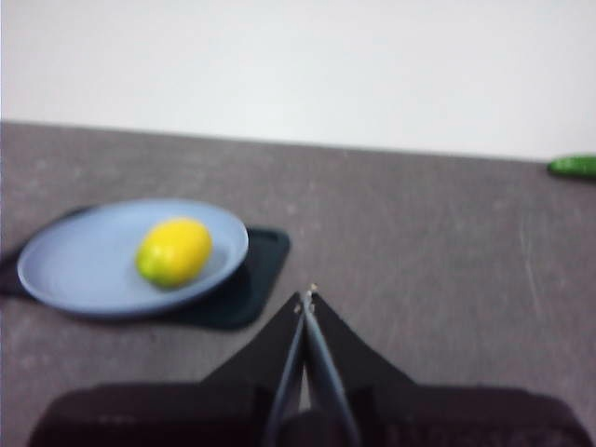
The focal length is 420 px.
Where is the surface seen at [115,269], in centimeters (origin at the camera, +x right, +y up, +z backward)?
(-18.2, -4.6, -40.6)

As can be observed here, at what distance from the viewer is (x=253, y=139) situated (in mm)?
811

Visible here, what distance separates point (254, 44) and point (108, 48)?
0.275 meters

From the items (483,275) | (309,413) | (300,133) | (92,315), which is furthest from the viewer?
(300,133)

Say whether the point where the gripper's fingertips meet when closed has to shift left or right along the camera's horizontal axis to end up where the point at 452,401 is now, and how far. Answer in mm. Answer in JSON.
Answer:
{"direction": "right", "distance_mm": 20}

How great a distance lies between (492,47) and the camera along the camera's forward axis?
67.8cm

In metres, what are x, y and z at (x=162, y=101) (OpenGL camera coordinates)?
(-0.273, 0.230, -0.805)

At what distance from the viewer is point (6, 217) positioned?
507 millimetres

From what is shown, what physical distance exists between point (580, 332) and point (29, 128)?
937 mm

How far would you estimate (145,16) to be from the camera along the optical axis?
73.7 centimetres

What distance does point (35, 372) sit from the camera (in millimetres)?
305

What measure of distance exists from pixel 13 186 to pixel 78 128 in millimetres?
284

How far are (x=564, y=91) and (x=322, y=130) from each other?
40.5 cm

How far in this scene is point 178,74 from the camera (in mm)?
776

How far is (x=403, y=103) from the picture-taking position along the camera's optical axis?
739mm

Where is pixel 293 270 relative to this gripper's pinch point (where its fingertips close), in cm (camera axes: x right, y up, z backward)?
(-1.2, -2.4, -29.5)

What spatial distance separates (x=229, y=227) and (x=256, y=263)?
0.163 ft

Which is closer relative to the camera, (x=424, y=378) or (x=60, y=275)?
(x=424, y=378)

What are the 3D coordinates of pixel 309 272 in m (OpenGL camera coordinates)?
(0.004, -0.051, -0.427)

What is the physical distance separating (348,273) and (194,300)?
15.4 cm

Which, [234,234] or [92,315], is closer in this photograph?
[92,315]

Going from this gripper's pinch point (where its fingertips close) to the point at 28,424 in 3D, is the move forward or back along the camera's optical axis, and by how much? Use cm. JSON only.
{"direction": "forward", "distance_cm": 13.5}

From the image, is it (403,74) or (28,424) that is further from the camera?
(403,74)

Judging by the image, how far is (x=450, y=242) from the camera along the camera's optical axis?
489 millimetres

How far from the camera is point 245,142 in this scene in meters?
0.799

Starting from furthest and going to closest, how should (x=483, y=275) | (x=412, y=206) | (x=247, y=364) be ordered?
(x=412, y=206) → (x=483, y=275) → (x=247, y=364)

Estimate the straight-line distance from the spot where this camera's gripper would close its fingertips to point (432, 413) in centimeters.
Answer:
8.1
